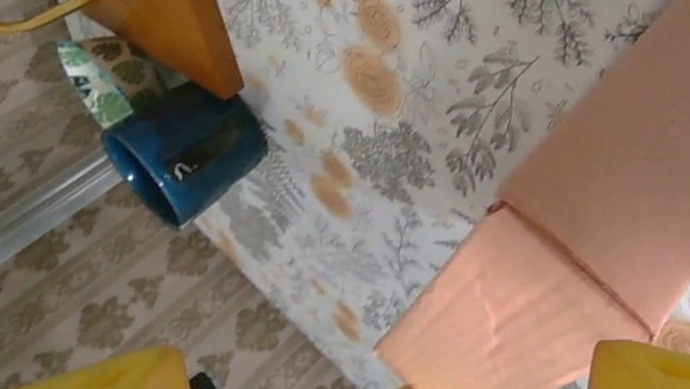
Of two statements, 'the patterned bowl located at x=108, y=67 is left of the centre' and 'the patterned bowl located at x=108, y=67 is right of the centre', which is false, the second or the first?
=> the second
Coming at the dark blue cup located at x=187, y=154 from the side nearest the gripper: is that from the right or left in the image?
=> right
Is there more horizontal room between the patterned bowl located at x=108, y=67 and the left edge of the photo than between it and the right edge?
=> no
If I tell the robot to shift its gripper rightward in the camera frame, will that help it reach the dark blue cup located at x=187, y=154?
=> no
